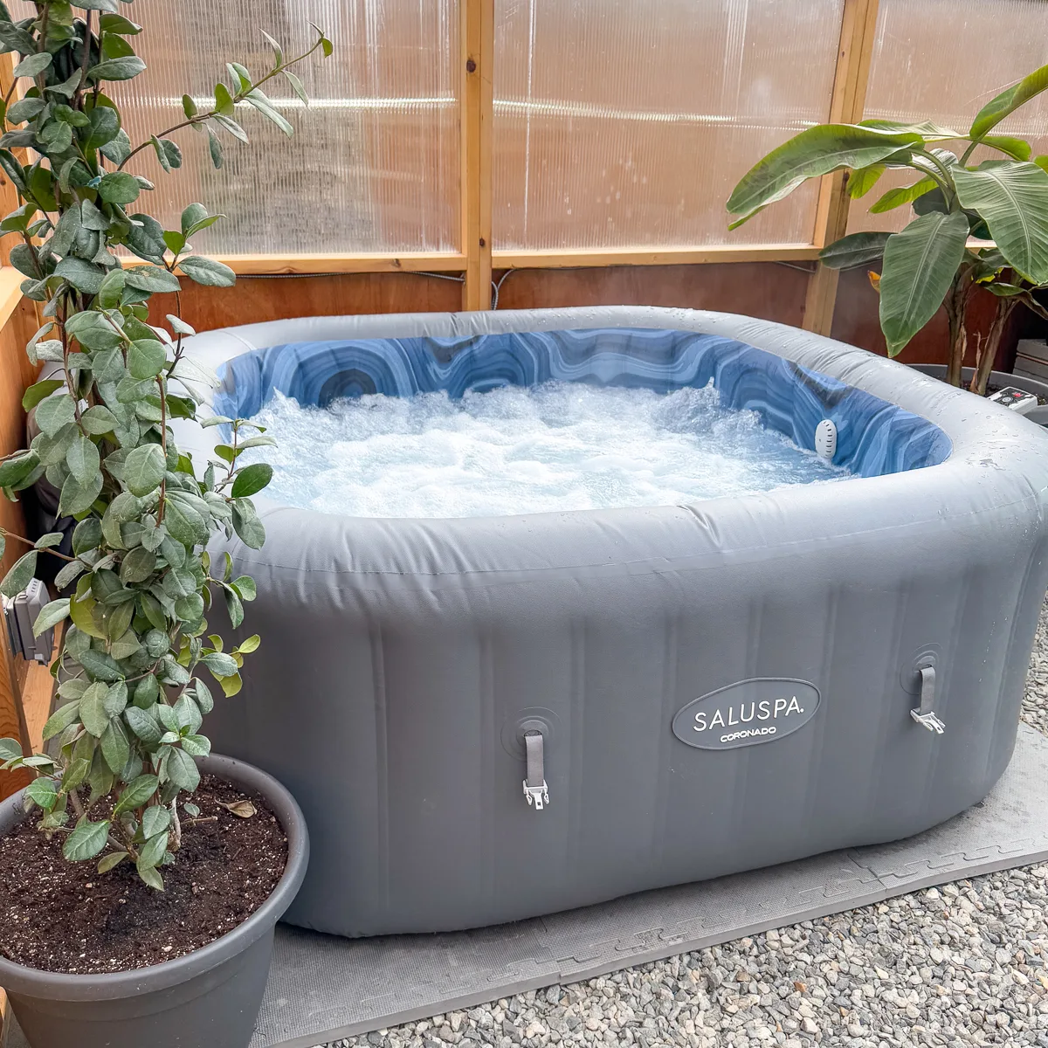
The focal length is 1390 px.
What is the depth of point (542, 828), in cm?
247.2
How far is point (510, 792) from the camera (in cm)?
243.6
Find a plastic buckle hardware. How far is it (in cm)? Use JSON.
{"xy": [927, 703], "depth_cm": 260.8}
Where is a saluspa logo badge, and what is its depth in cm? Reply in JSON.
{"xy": [748, 713], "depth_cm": 251.2}
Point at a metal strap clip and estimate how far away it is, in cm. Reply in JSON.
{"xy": [535, 771], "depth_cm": 241.4}
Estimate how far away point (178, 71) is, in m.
3.837
